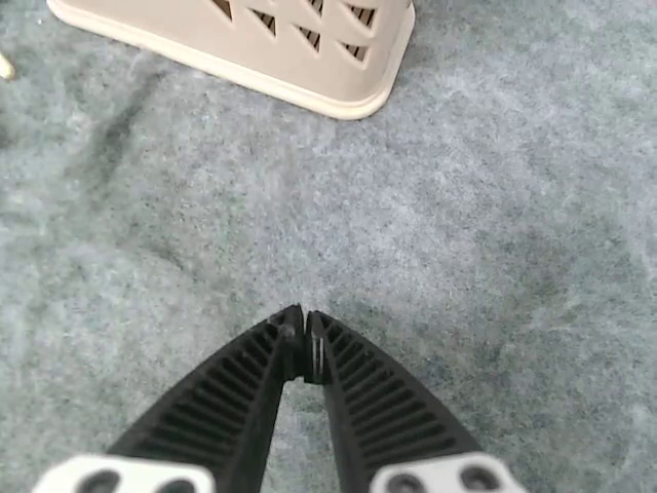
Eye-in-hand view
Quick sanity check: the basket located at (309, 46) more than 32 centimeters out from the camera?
No.

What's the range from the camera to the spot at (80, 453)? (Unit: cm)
13.9 centimeters.

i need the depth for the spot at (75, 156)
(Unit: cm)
16.8 centimeters.

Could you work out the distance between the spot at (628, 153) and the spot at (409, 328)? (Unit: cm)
11.8 centimeters.

